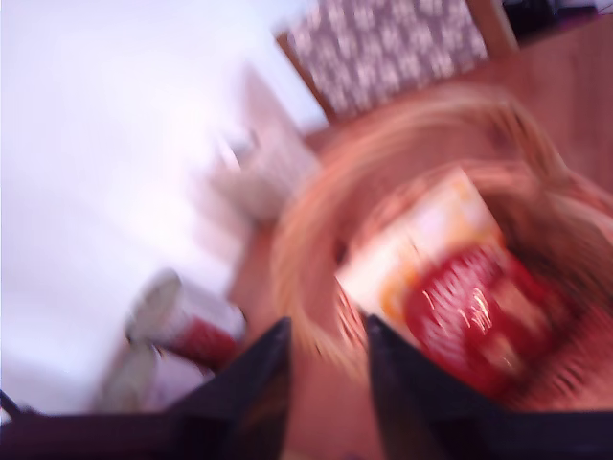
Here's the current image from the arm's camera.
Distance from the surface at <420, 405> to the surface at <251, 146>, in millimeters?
Just about 577 mm.
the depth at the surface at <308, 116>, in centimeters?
I'd estimate 84 cm.
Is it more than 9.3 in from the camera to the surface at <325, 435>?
yes
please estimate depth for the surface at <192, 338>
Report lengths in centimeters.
53 cm, roughly.
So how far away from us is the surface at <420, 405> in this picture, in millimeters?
82 mm from the camera.
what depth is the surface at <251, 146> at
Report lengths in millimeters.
Maybe 625 mm.
